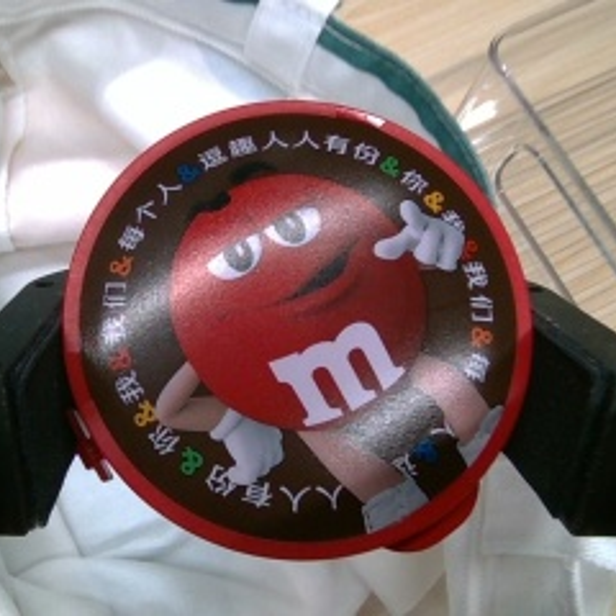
viewer distance to the round red-rimmed lid	84 millimetres
the round red-rimmed lid measured width	70 millimetres
